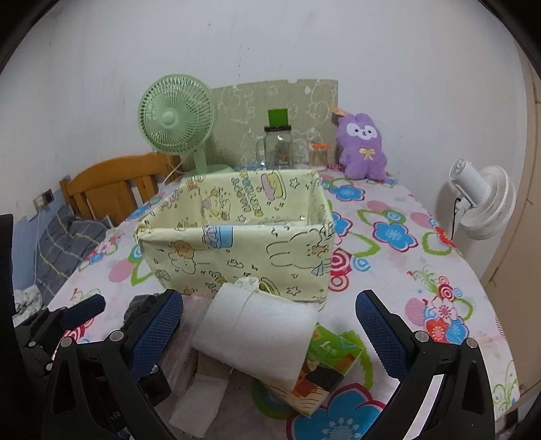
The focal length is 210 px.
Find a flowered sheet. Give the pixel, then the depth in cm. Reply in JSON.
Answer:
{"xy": [389, 244], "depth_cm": 27.8}

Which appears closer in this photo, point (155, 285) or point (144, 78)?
point (155, 285)

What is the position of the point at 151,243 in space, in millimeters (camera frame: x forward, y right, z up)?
(186, -118, -12)

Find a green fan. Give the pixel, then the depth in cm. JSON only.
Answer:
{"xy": [176, 125], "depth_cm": 40.9}

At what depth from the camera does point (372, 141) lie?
18.64 inches

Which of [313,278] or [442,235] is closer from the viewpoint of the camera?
[313,278]

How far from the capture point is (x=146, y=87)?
530mm

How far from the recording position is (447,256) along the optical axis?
0.768ft

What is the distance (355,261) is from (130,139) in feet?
2.899

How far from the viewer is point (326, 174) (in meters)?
0.550

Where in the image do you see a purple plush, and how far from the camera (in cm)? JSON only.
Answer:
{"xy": [363, 146], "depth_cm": 47.5}

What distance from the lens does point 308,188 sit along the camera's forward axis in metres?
0.289

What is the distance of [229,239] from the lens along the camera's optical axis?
0.555 feet

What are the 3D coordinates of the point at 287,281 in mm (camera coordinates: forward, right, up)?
(193, 18, -47)

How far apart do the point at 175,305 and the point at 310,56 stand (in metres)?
0.688

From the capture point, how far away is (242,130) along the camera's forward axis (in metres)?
0.616

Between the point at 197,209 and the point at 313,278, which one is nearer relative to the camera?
the point at 313,278

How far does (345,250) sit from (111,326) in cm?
33.4

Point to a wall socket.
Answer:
(44,200)

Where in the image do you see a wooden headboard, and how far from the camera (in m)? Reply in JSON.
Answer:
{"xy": [115, 183], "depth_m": 0.739}

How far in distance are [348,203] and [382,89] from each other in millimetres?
440

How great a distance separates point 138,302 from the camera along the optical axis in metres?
0.182

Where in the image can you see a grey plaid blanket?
(64, 237)
